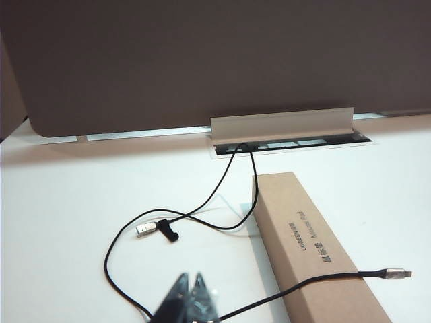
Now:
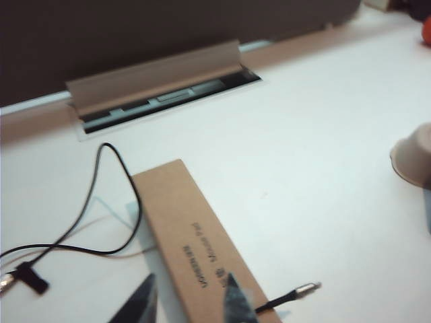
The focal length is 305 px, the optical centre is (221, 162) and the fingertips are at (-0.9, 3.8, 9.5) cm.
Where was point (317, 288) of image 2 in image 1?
[406, 276]
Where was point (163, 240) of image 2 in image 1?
[273, 216]
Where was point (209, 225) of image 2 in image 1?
[312, 215]
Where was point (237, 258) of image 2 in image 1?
[334, 239]
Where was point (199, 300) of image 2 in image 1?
[298, 256]
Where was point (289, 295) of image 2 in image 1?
[379, 271]
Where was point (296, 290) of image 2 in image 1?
[387, 269]
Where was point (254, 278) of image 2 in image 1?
[347, 254]
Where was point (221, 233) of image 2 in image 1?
[322, 222]
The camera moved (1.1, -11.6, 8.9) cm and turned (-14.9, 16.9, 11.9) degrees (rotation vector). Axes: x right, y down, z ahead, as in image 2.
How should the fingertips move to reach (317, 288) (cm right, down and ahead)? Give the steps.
Same point in image 1: (406, 276)
Lens distortion: small
Without the rotation = (406, 276) rotated by (14.9, -16.9, -11.9) degrees = (302, 159)
Disparity in y = 159 − 288 = -129 px
Pixels from centre = 159 − 162 = -3 px
Depth = (focal length × move down − pixels from centre × move ahead) ÷ disparity = (305 × (-11.6) − (-3) × 8.9) ÷ (-129) = (-3538 − (-26.7)) ÷ (-129) = -3511.3 ÷ (-129) = 27.2 cm
Right of the camera = (x − centre x) × depth ÷ focal length = (317 − 221) × 27.2 ÷ 305 = 8.6 cm
Down from the camera = (y − centre y) × depth ÷ focal length = (288 − 162) × 27.2 ÷ 305 = 11.2 cm
Offset = (right, down, depth) − fingertips = (8.6, 11.2, 27.2) − (-0.9, 3.8, 9.5) = (9.5, 7.4, 17.7) cm
Would closing now pinch that exact spot? no
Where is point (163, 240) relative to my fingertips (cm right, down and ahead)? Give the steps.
Same point in image 1: (273, 216)
Lens distortion: small
Without the rotation = (273, 216) rotated by (14.9, -16.9, -11.9) degrees = (184, 134)
Disparity in y = 134 − 240 = -106 px
Pixels from centre = 134 − 162 = -28 px
Depth = (focal length × move down − pixels from centre × move ahead) ÷ disparity = (305 × (-11.6) − (-28) × 8.9) ÷ (-106) = (-3538 − (-249.2)) ÷ (-106) = -3288.8 ÷ (-106) = 31.0 cm
Right of the camera = (x − centre x) × depth ÷ focal length = (163 − 221) × 31.0 ÷ 305 = -5.9 cm
Down from the camera = (y − centre y) × depth ÷ focal length = (240 − 162) × 31.0 ÷ 305 = 7.9 cm
Offset = (right, down, depth) − fingertips = (-5.9, 7.9, 31.0) − (-0.9, 3.8, 9.5) = (-5.0, 4.1, 21.5) cm
Would closing now pinch that exact spot? no
